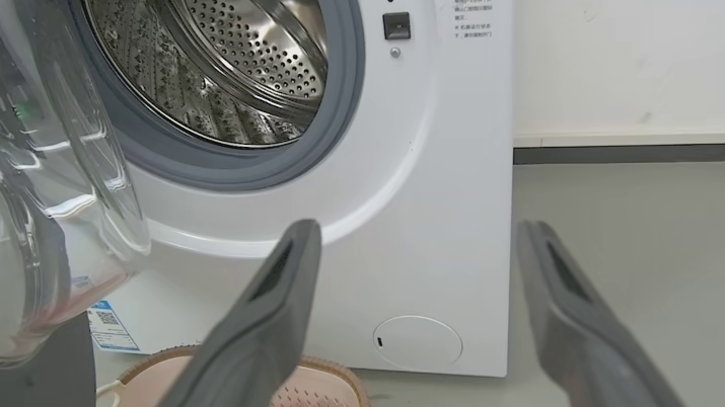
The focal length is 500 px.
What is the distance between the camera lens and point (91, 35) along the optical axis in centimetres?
57.2

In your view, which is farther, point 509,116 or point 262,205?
point 262,205

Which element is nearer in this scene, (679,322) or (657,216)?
(679,322)

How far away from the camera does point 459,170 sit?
0.47 metres

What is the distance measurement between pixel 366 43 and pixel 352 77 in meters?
0.04

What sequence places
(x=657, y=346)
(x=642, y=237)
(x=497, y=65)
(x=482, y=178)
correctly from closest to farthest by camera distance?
(x=497, y=65) < (x=482, y=178) < (x=657, y=346) < (x=642, y=237)

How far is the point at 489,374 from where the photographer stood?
0.65 metres

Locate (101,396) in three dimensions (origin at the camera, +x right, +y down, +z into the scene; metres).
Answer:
(-0.280, 0.208, 0.558)

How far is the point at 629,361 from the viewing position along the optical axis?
0.237 feet

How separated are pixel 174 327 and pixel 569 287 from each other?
71.8 centimetres

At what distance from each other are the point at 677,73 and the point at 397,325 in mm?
764

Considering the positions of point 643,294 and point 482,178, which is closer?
point 482,178

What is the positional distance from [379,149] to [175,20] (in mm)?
560

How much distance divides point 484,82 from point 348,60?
124 mm

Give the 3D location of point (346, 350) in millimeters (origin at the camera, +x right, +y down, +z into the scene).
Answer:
(-22, 197, 670)

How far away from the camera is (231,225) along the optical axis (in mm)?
599

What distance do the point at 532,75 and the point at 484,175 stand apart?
61.0 cm

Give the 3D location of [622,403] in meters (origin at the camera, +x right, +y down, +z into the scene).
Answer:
(0.037, 0.029, 0.068)

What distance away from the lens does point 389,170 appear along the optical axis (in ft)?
1.66

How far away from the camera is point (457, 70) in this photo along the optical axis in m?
0.41

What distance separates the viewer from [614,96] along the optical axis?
97.2 cm

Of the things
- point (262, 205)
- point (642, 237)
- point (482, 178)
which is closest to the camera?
point (482, 178)

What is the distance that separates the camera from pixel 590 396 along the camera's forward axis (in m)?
0.07
